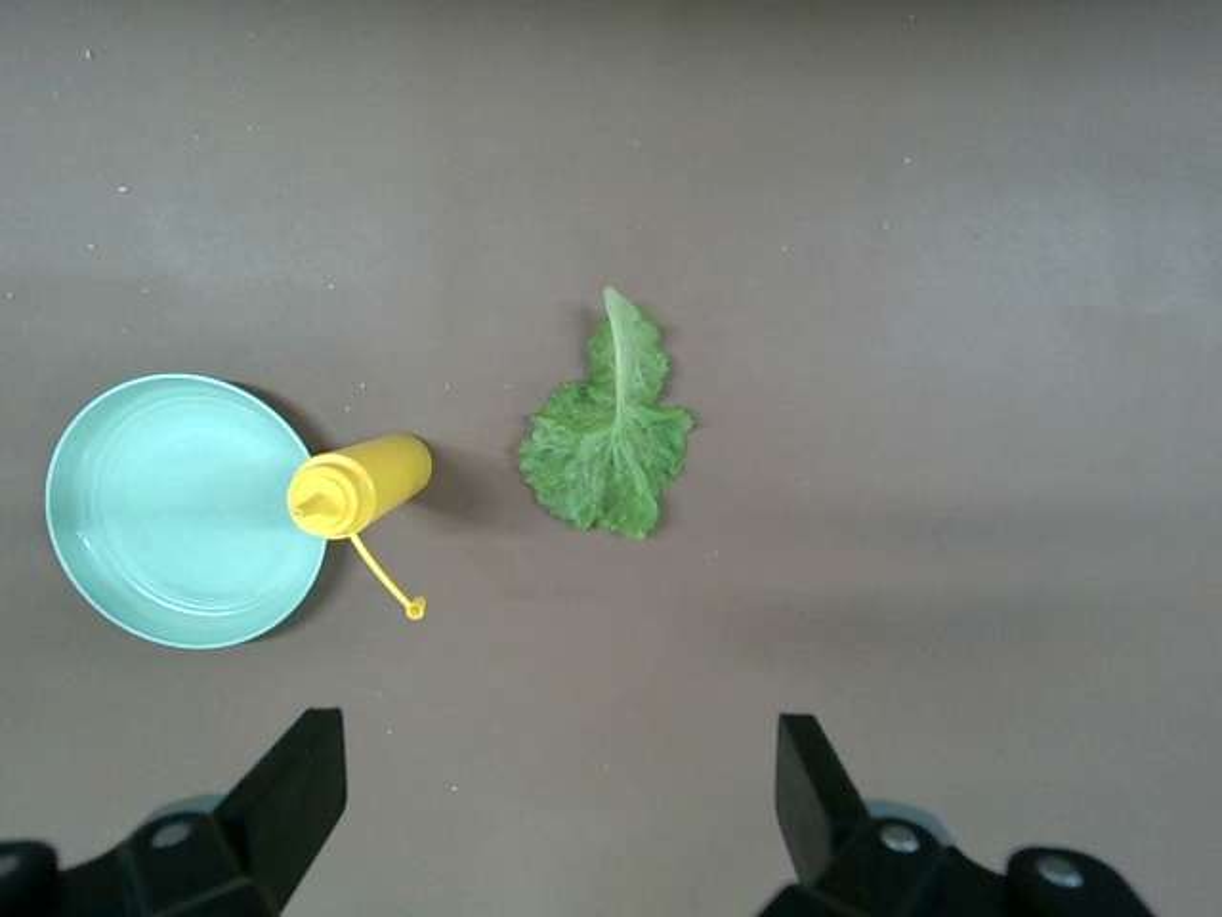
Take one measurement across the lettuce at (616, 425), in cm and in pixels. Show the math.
Physical size ≈ 14.6 cm
Endpoints: (568, 521), (660, 338)
Size in pixels = √((660 − 568)² + (521 − 338)²) = 205 px
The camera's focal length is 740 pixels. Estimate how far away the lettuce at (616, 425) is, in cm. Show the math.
Distance = focal length × physical size / size in pixels = 740 × 14.6 / 205 = 52.7 cm
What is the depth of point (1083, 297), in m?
0.52
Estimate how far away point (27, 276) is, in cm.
51.8
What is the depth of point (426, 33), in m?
0.49
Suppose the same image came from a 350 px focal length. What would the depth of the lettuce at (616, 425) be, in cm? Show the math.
Distance = focal length × physical size / size in pixels = 350 × 14.6 / 205 = 24.9 cm
